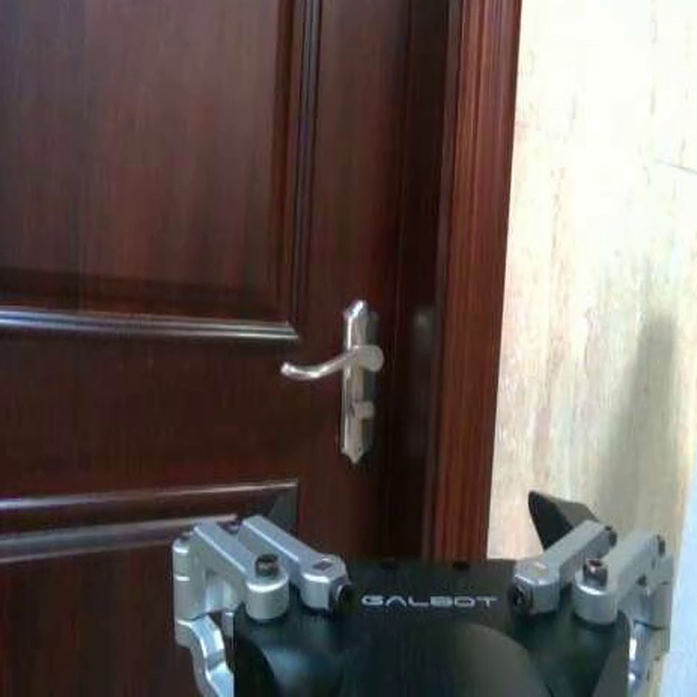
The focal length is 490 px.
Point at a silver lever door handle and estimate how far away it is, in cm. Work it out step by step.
Location: (360, 357)
Edges: (280, 370), (383, 357)
Apparent span = sqrt((383 - 280)**2 + (370 - 357)**2) = 104 px
Actual span ~ 11.8 cm
Depth = focal length * actual span / apparent span = 490 * 11.8 / 104 = 55.6 cm
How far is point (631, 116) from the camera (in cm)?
63.6
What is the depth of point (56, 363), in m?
0.48
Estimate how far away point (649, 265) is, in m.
0.66
